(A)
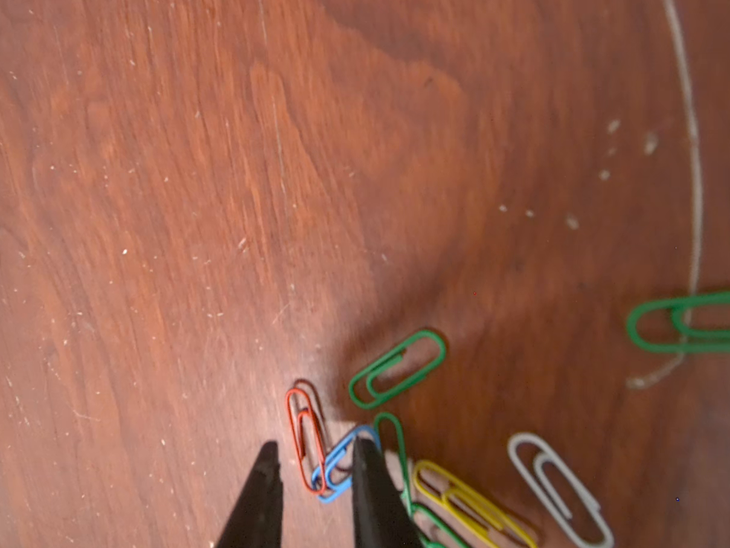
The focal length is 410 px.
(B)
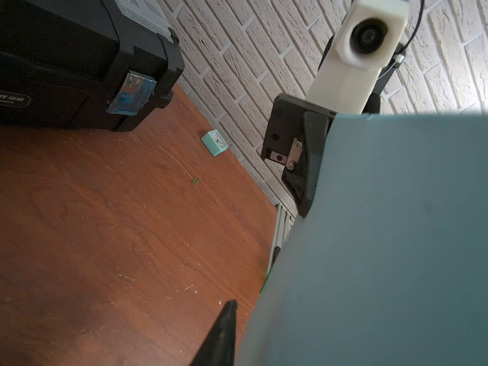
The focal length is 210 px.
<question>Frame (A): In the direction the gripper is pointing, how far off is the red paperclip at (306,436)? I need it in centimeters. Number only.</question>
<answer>1.3</answer>
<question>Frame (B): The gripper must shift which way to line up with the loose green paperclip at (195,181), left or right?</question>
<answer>left</answer>
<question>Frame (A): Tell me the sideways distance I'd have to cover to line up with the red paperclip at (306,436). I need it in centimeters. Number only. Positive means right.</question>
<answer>-0.5</answer>
